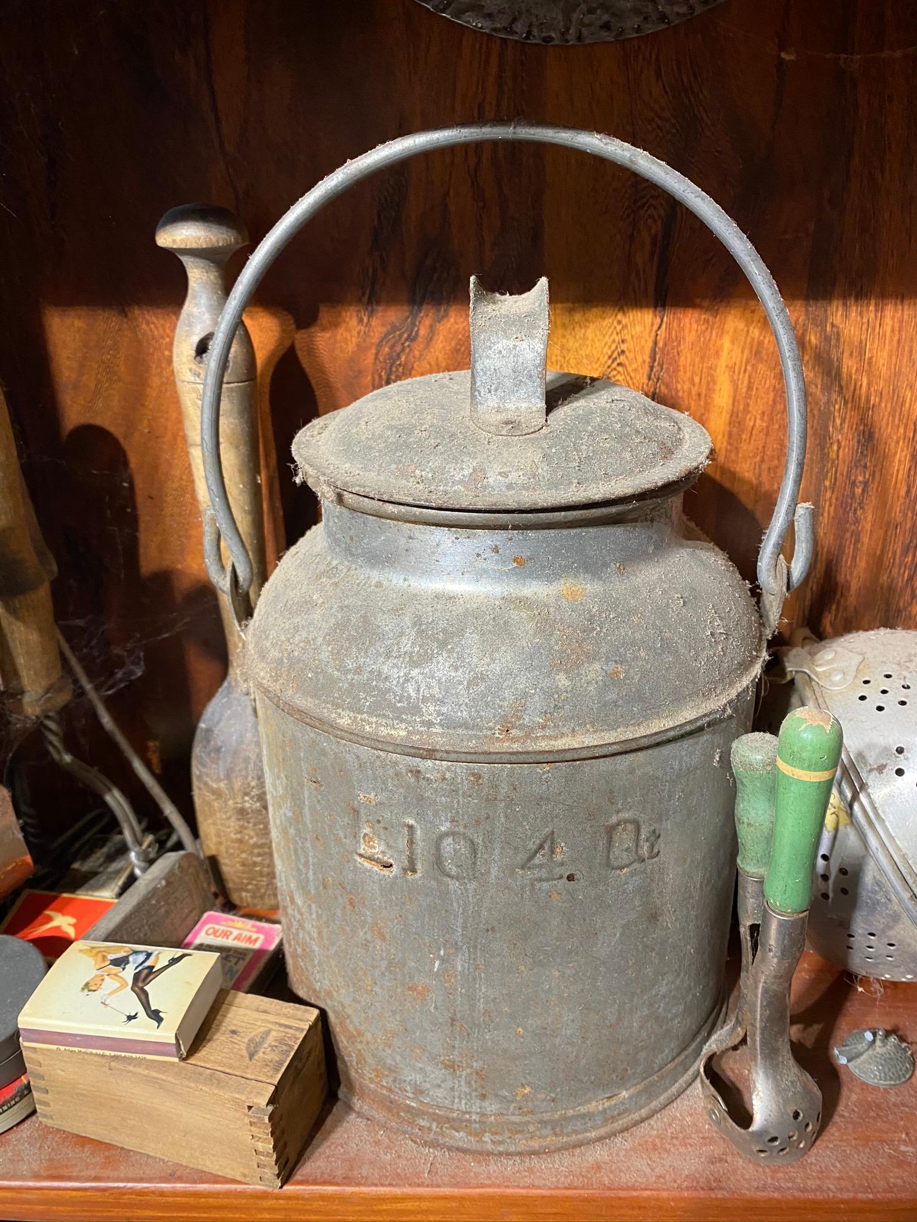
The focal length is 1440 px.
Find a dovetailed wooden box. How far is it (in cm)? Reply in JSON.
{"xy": [198, 1092], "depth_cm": 50.3}
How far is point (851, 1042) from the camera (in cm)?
55.8
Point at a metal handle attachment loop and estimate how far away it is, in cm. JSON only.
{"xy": [563, 138], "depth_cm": 46.0}
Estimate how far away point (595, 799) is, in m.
0.461
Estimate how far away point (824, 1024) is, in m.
0.574
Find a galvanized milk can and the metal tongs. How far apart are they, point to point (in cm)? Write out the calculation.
Galvanized milk can: at (502, 719), depth ≈ 44.9 cm
Metal tongs: at (774, 931), depth ≈ 48.1 cm
Gap across the image ≈ 11.7 cm
Depth gap = 48.1 - 44.9 = 3.2 cm
Distance = √(gap across the image² + depth gap²) = √(11.7² + 3.2²) = 12.1 cm
